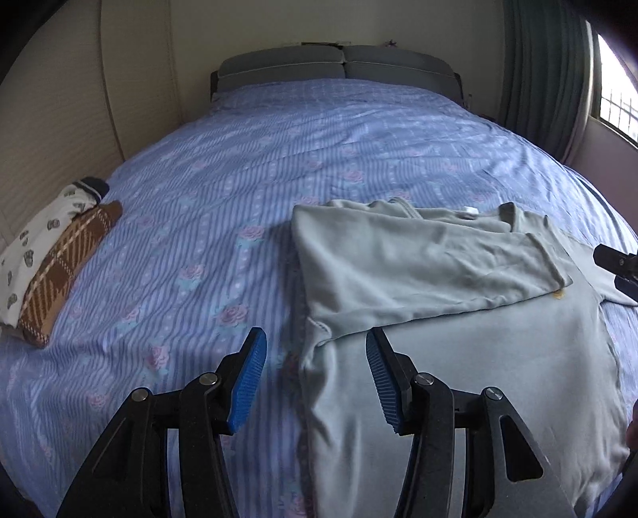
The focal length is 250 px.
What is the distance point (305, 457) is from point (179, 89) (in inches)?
96.16

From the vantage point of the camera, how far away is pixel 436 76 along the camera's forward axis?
4.016ft

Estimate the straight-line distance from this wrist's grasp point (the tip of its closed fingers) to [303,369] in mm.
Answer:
26

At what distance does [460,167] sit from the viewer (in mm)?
310

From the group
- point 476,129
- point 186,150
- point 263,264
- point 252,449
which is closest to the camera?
point 252,449

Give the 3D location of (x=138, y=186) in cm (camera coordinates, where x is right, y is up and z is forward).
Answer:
(-33.2, 15.9, 35.2)

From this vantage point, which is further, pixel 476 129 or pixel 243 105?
pixel 243 105

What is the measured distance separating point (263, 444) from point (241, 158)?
0.391 m

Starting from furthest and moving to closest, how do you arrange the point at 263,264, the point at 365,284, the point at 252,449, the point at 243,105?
the point at 243,105 > the point at 263,264 > the point at 365,284 > the point at 252,449

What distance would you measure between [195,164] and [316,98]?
0.873 m

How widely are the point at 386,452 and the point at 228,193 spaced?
29.5 cm

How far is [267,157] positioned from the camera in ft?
1.143

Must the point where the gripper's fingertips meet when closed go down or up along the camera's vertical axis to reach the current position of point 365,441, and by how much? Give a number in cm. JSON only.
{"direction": "down", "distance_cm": 6.0}

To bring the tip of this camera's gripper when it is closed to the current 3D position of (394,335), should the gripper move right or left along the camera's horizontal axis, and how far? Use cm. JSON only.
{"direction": "right", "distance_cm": 5.2}

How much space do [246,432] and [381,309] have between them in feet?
0.386

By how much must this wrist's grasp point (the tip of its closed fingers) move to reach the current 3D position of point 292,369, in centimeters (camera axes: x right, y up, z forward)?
(-1.4, -2.5, 1.0)

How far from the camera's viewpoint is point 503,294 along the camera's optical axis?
160mm

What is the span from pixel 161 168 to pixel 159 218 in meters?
0.228

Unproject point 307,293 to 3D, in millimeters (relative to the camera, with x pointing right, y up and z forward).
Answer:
(-6, -16, 173)

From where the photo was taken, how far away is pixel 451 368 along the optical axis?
0.438 feet

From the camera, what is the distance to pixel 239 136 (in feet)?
1.530

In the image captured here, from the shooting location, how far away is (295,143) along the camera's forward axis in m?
0.387

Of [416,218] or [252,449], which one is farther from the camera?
[416,218]

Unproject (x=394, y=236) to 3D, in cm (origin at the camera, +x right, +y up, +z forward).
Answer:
(6.7, 2.9, 20.0)

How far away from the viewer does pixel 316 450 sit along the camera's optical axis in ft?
0.343

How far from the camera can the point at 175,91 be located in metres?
1.415

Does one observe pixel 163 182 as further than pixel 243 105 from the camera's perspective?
No
